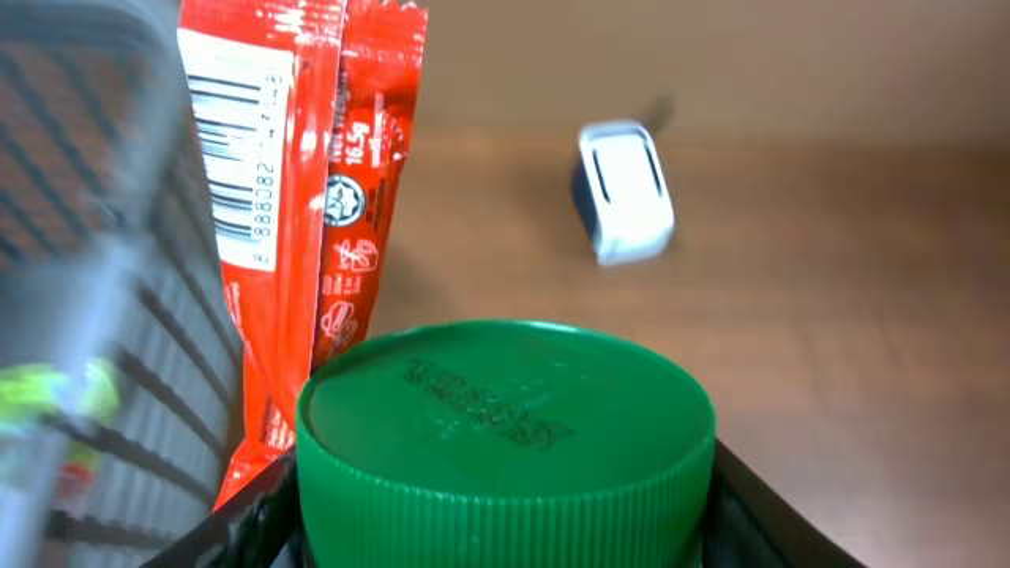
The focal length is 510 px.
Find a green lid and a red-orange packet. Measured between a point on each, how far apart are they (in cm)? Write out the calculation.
Green lid: pixel (507, 439), depth ≈ 7.2 cm
Red-orange packet: pixel (258, 44), depth ≈ 8.4 cm
Difference in the image plane ≈ 7.4 cm
Depth difference = 8.4 - 7.2 = 1.2 cm
Distance = √(difference in the image plane² + depth difference²) = √(7.4² + 1.2²) = 7.5 cm
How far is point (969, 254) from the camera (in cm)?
66.7
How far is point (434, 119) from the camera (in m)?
0.630
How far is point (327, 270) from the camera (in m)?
0.092
